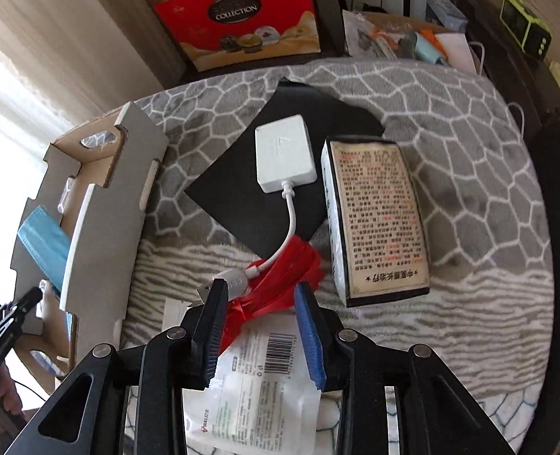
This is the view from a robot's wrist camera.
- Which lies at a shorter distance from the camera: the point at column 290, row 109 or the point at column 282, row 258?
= point at column 282, row 258
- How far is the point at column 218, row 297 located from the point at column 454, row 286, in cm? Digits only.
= 14.4
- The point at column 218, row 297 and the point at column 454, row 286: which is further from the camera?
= point at column 454, row 286
